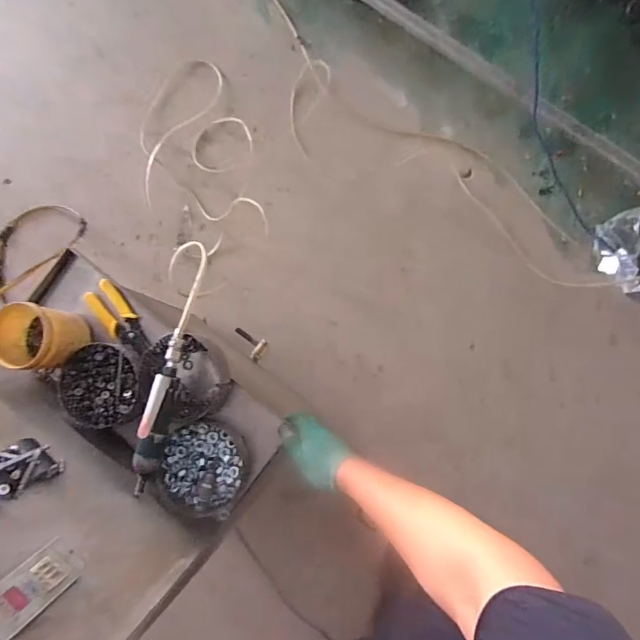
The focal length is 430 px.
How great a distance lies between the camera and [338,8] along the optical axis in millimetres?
1479

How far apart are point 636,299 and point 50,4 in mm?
2349

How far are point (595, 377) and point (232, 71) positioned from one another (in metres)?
1.609

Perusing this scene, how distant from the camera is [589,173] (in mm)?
1430

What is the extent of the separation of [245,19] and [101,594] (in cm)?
178.6

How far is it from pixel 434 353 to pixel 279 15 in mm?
1282

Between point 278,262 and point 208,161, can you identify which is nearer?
point 278,262

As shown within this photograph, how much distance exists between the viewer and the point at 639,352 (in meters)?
1.361

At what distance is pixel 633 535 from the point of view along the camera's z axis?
4.116 feet

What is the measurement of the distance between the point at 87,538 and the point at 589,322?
1420 mm

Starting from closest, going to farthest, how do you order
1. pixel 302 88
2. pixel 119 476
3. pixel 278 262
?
pixel 119 476, pixel 278 262, pixel 302 88

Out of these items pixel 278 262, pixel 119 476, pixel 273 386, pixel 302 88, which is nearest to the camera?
pixel 119 476

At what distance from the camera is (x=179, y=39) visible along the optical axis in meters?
1.600

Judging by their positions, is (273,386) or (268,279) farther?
(268,279)

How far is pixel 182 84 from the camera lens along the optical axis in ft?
5.140

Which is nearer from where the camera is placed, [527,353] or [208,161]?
[527,353]

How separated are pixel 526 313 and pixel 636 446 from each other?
496mm

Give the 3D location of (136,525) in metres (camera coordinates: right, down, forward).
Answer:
(-0.255, 0.287, 0.567)

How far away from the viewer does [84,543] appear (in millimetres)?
485

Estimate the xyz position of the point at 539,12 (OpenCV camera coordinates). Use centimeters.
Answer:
(73.3, -103.2, 160.4)

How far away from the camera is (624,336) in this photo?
4.475 ft

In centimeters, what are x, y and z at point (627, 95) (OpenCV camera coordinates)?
(98.8, -72.0, 154.1)

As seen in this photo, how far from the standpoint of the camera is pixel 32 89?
64.24 inches
